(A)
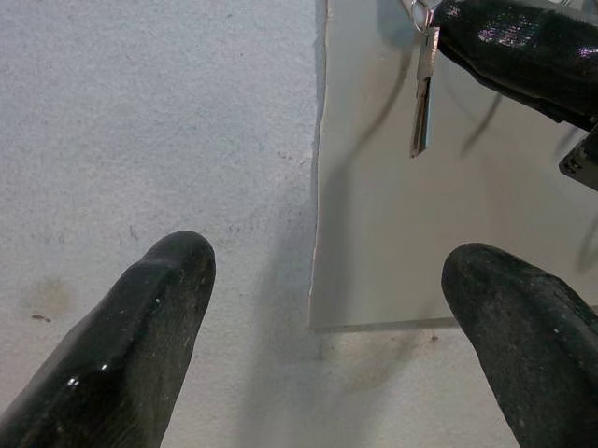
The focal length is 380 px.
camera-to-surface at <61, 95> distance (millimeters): 164
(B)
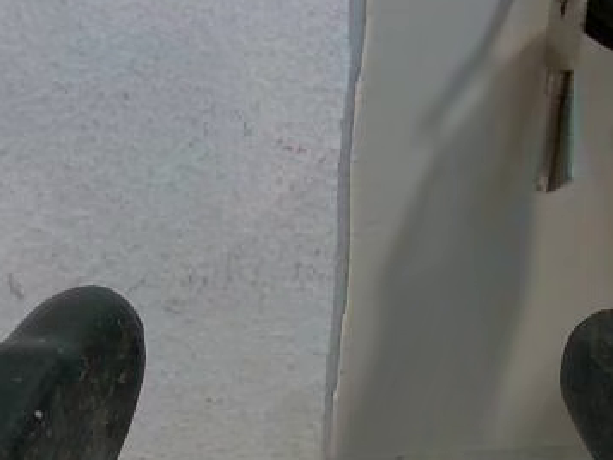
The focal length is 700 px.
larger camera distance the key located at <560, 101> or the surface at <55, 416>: key located at <560, 101>
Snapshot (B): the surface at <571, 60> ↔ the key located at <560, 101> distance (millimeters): 13
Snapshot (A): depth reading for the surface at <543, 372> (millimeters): 66
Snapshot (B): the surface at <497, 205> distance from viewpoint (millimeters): 213
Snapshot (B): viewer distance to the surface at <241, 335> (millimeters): 210
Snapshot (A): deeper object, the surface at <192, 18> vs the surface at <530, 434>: surface at <192, 18>
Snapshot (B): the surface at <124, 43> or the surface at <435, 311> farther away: surface at <435, 311>
